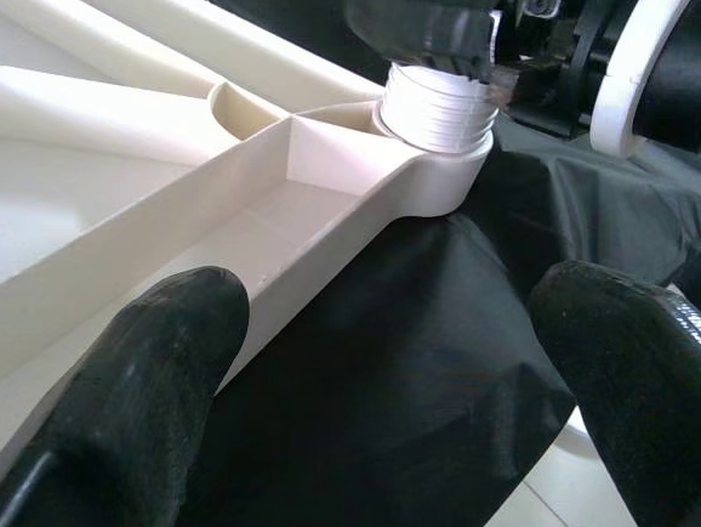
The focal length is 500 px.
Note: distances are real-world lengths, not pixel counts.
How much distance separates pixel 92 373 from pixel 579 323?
0.246ft

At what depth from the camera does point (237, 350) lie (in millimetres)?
94

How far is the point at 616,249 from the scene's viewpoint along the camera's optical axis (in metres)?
0.216

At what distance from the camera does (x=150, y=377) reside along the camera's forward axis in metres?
0.064

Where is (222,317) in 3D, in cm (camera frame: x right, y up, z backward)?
(-2.2, -0.9, -8.6)

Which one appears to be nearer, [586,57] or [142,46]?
[586,57]

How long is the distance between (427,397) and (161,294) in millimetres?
94

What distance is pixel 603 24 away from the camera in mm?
127

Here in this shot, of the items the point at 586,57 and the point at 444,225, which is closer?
the point at 586,57

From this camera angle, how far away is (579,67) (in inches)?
5.19

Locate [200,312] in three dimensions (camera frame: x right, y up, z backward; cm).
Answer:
(-2.4, -0.8, -7.9)

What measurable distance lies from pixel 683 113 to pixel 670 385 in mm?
95

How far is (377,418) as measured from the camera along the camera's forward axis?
141 millimetres

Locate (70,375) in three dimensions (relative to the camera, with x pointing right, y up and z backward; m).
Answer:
(-0.037, -0.015, -0.065)

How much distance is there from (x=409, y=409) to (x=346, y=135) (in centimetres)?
9.7

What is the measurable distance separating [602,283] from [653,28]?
0.081 m

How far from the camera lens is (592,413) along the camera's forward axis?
8.0 centimetres

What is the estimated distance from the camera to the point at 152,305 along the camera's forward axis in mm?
74

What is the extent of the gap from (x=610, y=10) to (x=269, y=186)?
122 millimetres

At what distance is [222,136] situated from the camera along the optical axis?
0.186m

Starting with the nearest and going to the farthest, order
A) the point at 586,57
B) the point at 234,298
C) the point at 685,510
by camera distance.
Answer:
the point at 685,510, the point at 234,298, the point at 586,57

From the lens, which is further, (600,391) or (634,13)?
(634,13)

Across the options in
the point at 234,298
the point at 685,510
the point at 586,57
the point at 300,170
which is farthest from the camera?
the point at 300,170
